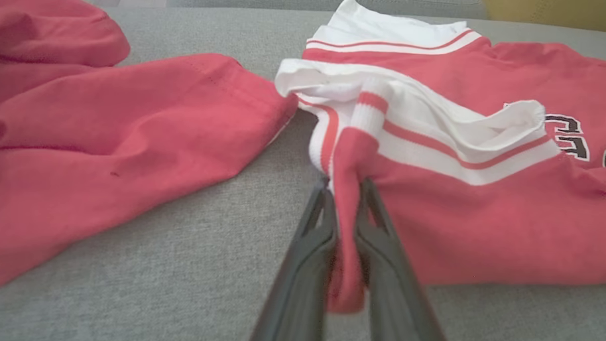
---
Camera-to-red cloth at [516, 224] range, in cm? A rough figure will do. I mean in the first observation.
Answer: About 14 centimeters
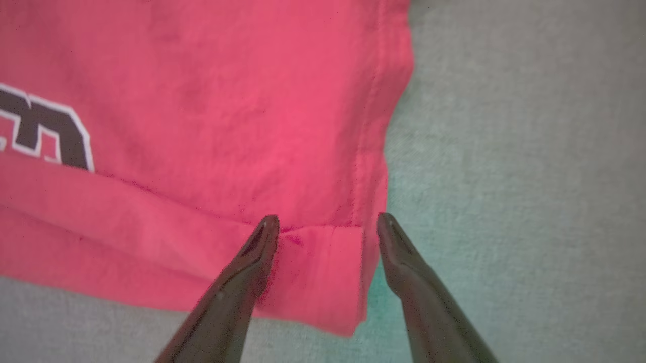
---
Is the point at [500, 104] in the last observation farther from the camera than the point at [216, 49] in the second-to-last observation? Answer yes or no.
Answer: No
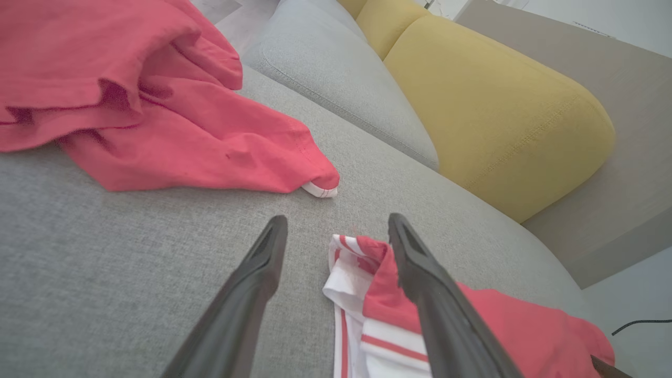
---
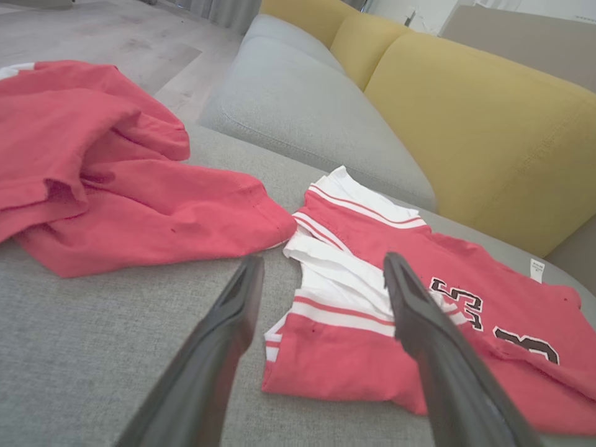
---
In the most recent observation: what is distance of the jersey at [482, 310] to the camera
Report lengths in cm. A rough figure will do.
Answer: About 30 centimeters
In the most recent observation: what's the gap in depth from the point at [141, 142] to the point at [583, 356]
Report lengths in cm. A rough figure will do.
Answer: About 7 centimeters
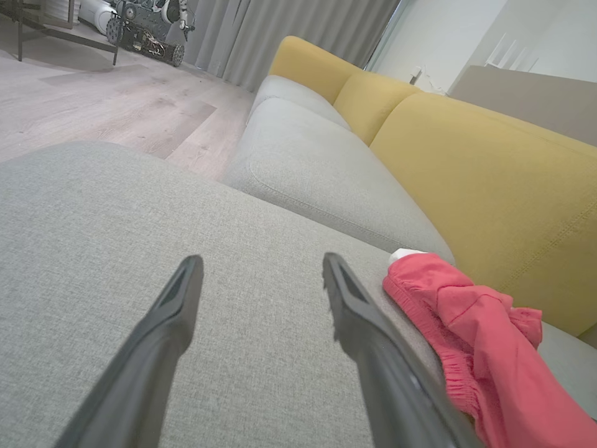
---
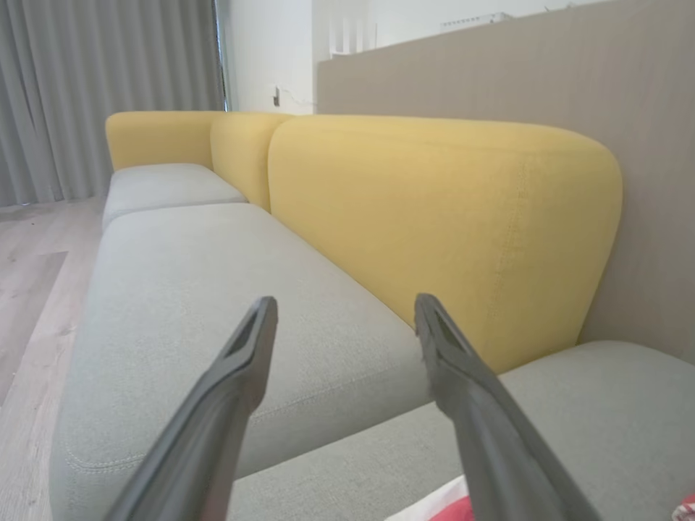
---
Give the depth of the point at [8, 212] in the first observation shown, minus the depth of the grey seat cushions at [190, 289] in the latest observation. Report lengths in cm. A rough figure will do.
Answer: -55 centimeters
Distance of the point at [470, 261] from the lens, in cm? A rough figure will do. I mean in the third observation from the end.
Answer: About 36 centimeters
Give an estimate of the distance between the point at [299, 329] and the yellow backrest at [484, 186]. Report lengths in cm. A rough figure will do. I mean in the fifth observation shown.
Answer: About 78 centimeters
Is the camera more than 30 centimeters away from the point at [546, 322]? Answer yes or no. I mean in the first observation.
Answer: No
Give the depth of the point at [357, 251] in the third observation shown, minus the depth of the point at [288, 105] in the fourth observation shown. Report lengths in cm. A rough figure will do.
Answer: -50 centimeters
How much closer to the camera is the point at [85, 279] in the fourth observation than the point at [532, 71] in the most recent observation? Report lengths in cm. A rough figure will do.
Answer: 56 centimeters
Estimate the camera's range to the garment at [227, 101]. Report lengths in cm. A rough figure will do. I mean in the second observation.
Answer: About 11 centimeters
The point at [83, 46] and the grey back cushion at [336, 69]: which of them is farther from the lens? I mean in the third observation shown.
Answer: The grey back cushion at [336, 69]
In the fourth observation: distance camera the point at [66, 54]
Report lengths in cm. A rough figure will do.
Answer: About 128 centimeters
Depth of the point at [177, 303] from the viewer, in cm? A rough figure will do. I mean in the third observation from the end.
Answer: About 19 centimeters
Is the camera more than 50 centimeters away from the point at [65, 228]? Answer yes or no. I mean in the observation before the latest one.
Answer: No
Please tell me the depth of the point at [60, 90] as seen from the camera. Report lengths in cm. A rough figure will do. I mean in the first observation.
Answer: About 16 centimeters
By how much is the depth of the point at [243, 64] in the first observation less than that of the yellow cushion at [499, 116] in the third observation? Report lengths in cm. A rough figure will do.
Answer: 41 centimeters
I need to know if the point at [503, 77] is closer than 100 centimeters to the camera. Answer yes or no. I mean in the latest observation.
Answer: Yes
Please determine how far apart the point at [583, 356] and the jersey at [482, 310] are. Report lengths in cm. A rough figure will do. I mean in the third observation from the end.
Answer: About 15 centimeters
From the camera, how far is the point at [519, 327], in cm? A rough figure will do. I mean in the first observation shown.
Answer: About 14 centimeters
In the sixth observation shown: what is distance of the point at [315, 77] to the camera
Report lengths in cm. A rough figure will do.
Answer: About 163 centimeters
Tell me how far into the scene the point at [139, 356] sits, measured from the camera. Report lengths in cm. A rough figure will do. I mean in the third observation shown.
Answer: About 10 centimeters
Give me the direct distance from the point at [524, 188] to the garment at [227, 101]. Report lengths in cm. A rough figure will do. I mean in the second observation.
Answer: About 15 centimeters
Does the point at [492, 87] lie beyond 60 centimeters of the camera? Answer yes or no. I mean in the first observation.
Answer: No
